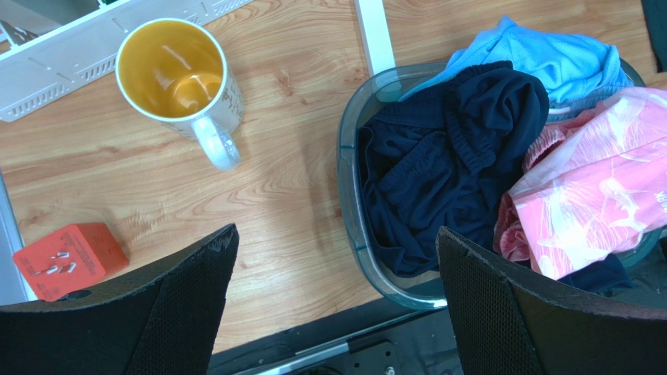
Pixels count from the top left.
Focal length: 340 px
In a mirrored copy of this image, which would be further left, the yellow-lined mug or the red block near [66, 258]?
The yellow-lined mug.
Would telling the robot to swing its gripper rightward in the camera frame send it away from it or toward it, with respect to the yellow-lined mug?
Away from it.
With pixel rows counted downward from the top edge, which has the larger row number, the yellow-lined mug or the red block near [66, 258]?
The red block.
